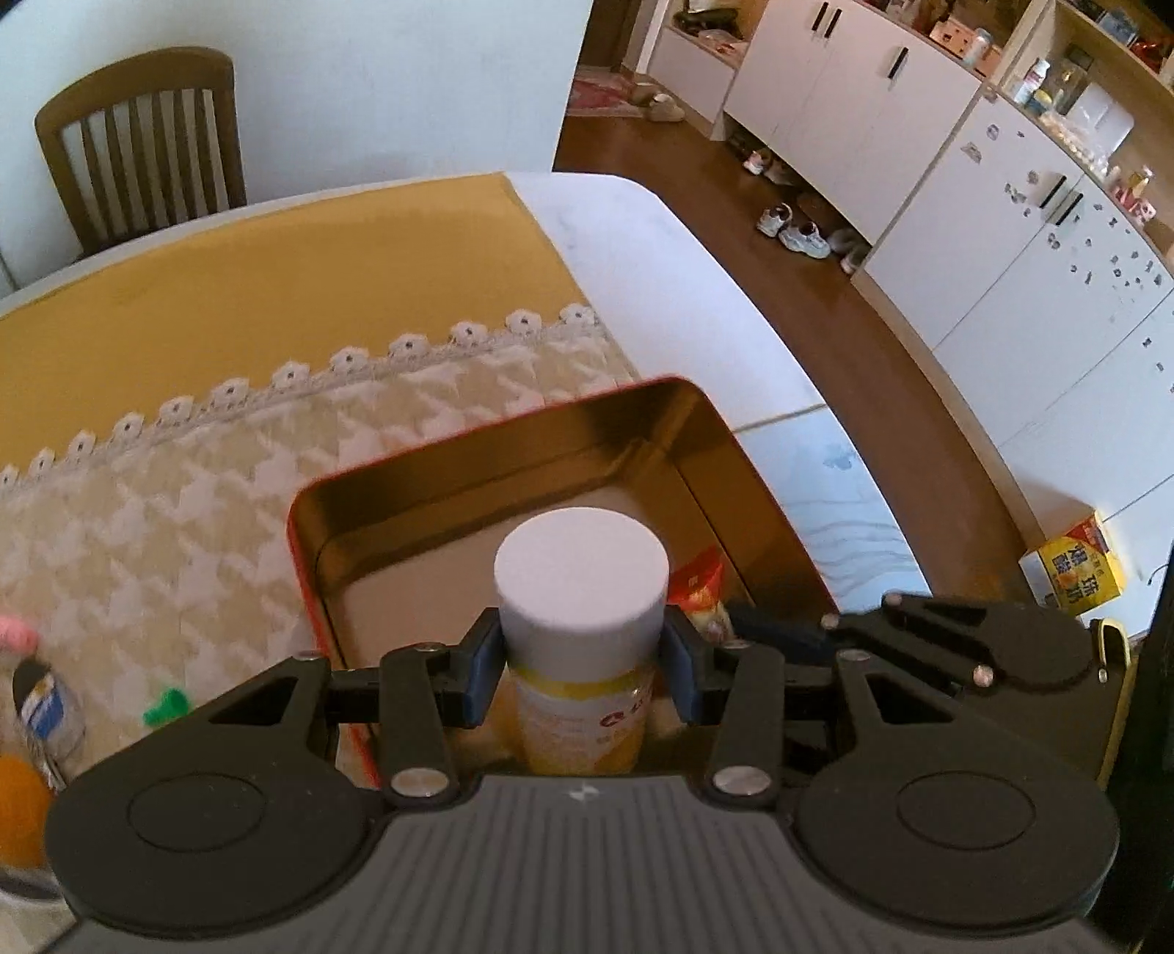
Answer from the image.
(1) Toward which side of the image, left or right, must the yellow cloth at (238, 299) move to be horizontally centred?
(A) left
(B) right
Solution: B
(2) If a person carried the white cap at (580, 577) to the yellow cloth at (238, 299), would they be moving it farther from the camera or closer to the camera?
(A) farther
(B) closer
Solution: A
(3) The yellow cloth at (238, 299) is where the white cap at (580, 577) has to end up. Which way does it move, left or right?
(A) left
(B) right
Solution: A
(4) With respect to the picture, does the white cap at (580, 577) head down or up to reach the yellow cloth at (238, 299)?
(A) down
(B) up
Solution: B
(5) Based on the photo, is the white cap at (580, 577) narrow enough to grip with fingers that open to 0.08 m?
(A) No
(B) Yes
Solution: B
